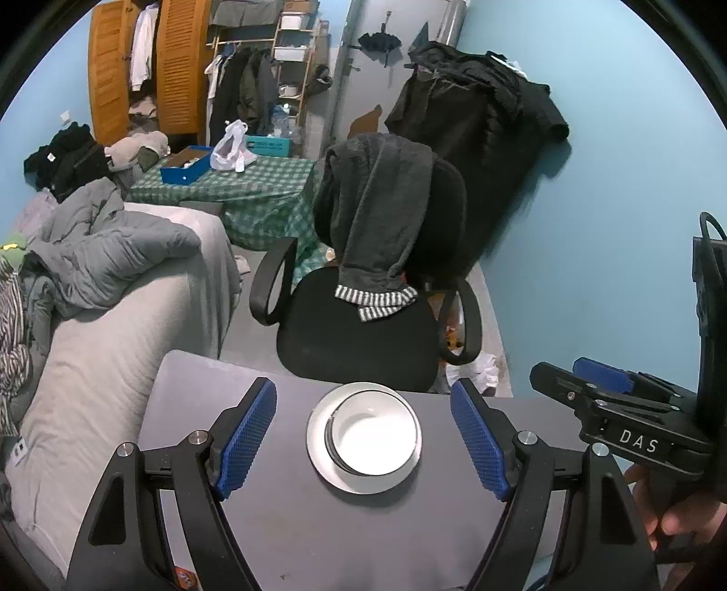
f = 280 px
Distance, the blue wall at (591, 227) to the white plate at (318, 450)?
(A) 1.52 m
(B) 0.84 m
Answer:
B
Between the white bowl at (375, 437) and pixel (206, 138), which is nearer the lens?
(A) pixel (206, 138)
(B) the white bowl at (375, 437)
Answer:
B
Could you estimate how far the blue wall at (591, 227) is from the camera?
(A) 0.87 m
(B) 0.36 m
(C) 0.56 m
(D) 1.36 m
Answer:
C
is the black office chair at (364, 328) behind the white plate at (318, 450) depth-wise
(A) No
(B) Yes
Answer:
B
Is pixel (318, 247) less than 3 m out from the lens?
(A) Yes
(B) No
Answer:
A
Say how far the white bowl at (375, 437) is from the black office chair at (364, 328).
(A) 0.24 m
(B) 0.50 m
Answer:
B
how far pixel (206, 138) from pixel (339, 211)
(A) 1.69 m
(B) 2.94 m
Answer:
A
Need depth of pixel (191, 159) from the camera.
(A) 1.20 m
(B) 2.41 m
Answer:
A
